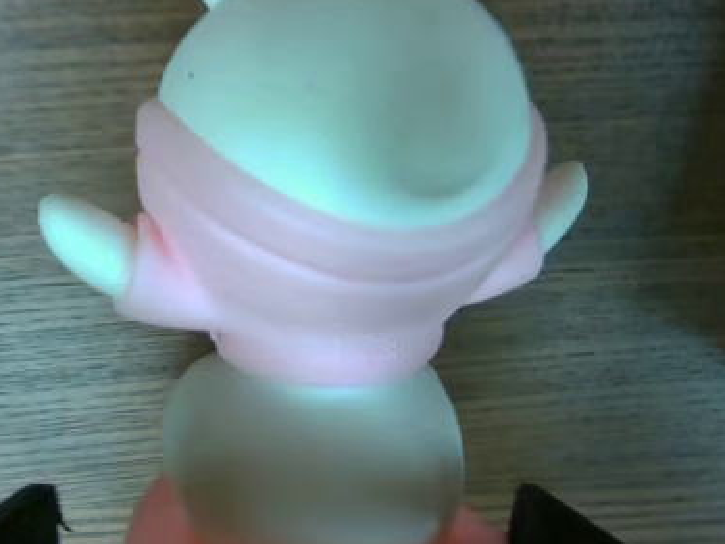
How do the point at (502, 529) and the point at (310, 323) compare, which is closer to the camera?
point at (310, 323)

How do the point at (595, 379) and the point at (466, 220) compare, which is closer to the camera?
point at (466, 220)

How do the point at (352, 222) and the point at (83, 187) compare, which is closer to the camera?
point at (352, 222)

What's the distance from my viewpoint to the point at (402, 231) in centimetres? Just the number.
7.0

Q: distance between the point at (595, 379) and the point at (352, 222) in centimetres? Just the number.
10.0

